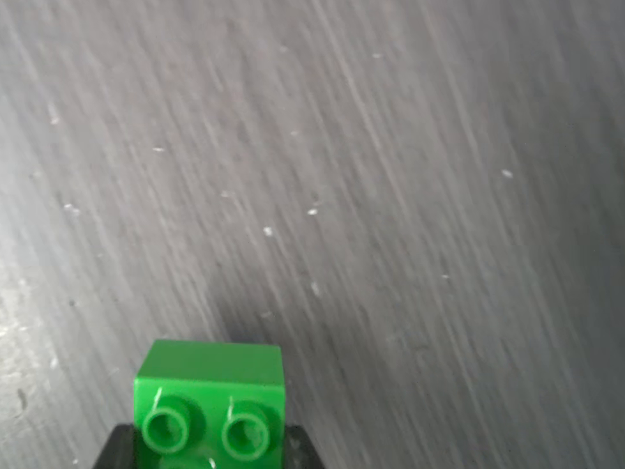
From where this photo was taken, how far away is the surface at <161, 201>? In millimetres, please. Roughly 121 mm from the viewpoint.
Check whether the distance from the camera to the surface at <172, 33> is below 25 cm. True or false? true
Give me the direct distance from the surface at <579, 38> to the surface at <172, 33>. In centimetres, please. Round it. I'd say 12 cm.
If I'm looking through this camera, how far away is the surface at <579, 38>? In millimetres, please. 139 mm, roughly.
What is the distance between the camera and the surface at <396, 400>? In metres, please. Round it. The camera is 0.14 m from the surface at <396, 400>.
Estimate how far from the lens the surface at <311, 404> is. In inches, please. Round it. Depth: 5 in.
